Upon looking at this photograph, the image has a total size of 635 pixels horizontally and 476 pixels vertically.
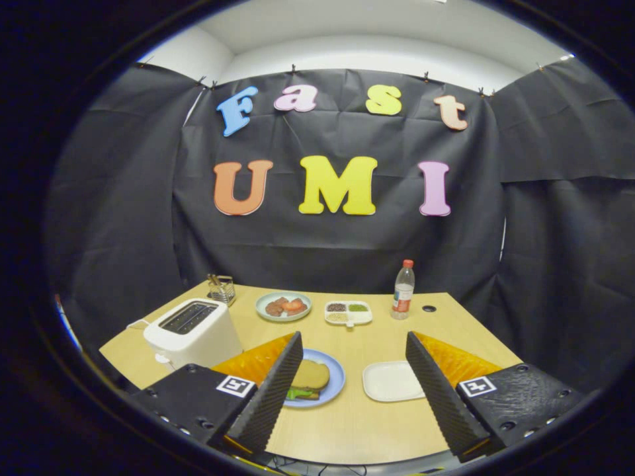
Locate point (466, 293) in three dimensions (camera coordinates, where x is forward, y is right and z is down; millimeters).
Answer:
(903, 785, 346)

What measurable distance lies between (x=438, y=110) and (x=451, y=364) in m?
1.274

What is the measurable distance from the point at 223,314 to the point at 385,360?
40.0cm

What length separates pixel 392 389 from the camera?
0.310 m

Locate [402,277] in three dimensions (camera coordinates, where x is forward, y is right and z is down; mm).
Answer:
(623, 264, 146)

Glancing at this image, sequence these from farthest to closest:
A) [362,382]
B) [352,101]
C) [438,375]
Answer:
[352,101], [362,382], [438,375]

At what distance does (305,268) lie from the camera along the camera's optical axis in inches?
39.55

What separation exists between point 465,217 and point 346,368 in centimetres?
95.2

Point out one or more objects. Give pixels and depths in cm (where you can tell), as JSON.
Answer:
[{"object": "divided dish", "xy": [348, 313], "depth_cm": 67.5}, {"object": "plastic bottle", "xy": [403, 290], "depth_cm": 61.4}, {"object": "wire holder", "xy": [221, 289]}, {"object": "worktop", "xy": [356, 422]}]

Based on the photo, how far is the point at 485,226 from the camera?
82.6 centimetres

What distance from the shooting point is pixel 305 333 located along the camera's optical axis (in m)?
0.568

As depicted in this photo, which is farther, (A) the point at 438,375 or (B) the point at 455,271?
(B) the point at 455,271

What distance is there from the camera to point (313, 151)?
0.945m

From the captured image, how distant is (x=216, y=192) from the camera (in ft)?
3.211

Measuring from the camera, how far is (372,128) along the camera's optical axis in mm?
896

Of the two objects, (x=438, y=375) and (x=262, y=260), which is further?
(x=262, y=260)

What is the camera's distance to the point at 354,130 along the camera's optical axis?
0.908 m

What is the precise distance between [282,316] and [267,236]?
470 mm
